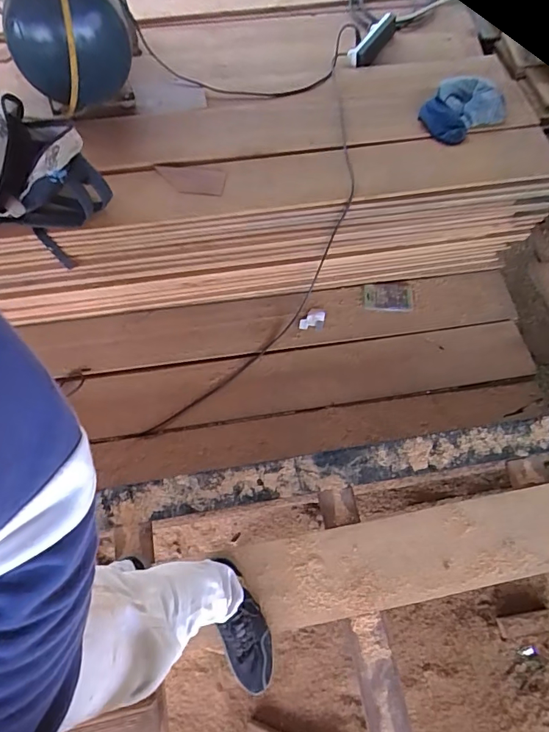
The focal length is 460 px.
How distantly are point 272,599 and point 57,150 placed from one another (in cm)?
115.9

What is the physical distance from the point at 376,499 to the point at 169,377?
3.908ft

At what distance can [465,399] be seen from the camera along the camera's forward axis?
1409 millimetres

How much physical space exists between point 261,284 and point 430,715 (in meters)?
1.755

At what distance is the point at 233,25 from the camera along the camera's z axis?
1.658 meters

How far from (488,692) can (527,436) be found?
48.60 inches

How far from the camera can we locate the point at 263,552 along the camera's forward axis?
1.090 m

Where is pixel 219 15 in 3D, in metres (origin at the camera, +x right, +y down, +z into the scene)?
(-0.198, -1.254, 1.648)

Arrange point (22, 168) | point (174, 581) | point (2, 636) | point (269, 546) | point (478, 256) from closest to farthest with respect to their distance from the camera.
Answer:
1. point (2, 636)
2. point (174, 581)
3. point (269, 546)
4. point (22, 168)
5. point (478, 256)

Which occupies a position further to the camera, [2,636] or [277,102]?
[277,102]

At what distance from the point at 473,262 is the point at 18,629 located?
63.29 inches

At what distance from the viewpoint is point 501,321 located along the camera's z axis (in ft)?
4.936

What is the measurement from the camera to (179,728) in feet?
5.612

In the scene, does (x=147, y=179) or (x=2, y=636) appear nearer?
(x=2, y=636)

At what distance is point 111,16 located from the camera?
1274mm

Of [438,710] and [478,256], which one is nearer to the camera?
[478,256]

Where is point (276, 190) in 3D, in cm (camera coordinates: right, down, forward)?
(0.6, -47.7, 125.2)

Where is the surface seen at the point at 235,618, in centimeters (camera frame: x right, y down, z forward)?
(-8.0, 52.4, 95.6)

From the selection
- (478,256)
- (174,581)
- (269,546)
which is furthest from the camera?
(478,256)

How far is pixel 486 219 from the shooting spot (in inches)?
55.15

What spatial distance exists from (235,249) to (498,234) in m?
0.843

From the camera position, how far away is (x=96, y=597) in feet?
1.609

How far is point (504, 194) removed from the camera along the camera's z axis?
1328mm
